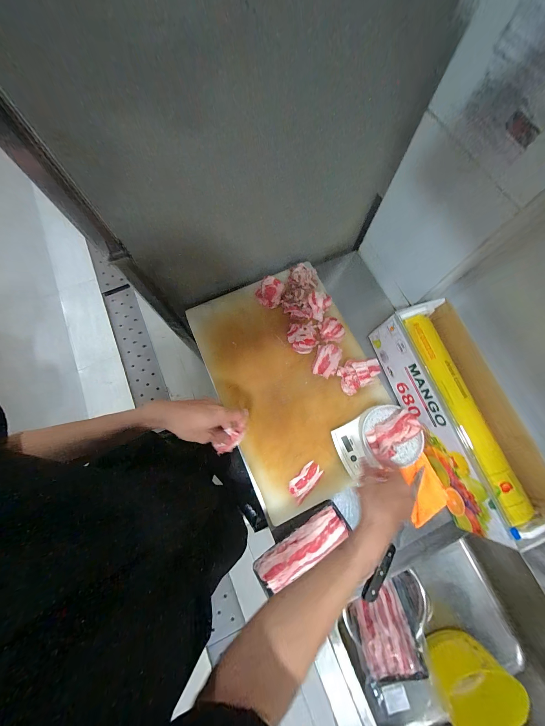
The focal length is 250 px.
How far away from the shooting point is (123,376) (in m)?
1.506

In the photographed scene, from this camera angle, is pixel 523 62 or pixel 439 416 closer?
pixel 523 62

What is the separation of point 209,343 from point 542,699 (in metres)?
1.303

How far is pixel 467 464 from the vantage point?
497 millimetres

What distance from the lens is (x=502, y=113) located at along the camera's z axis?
0.367 meters

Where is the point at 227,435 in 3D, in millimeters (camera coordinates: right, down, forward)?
(-84, 136, 467)

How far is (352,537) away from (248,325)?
524 mm

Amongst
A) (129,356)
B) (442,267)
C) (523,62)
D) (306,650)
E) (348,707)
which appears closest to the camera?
(306,650)

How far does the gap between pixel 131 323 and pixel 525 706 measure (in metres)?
2.087

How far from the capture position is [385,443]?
0.525 m

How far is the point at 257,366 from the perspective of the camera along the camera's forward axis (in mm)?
671

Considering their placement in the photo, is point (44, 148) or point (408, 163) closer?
point (44, 148)

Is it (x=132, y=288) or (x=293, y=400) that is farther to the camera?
(x=132, y=288)

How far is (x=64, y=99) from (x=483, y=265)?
763 millimetres

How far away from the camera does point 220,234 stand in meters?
0.630

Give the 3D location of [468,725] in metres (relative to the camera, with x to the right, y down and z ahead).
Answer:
(0.488, 0.902, 0.614)

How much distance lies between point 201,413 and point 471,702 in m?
1.041

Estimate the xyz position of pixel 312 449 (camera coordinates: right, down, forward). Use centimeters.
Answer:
(9.7, 21.0, 59.9)

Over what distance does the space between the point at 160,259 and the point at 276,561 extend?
73.7 centimetres

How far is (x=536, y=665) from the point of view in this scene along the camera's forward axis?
0.706 metres

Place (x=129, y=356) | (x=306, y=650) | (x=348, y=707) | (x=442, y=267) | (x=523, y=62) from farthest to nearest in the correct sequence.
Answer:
(x=129, y=356), (x=348, y=707), (x=442, y=267), (x=523, y=62), (x=306, y=650)

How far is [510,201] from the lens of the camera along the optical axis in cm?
42.5

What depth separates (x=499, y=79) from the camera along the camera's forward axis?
0.358m
